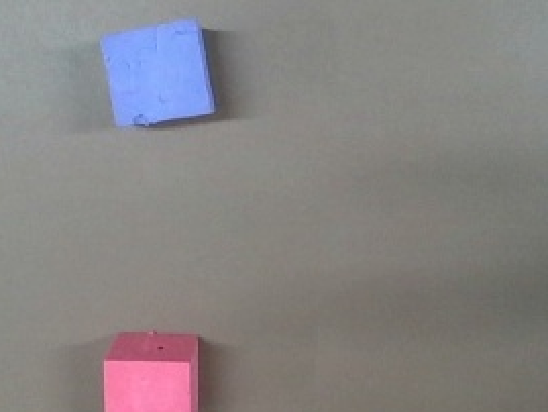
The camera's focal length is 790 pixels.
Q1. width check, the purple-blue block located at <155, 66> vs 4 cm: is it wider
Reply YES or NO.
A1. YES

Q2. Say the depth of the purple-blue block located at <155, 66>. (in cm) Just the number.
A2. 49.5

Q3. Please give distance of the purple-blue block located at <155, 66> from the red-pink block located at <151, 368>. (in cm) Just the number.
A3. 19.9

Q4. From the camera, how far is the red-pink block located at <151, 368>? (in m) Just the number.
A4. 0.536

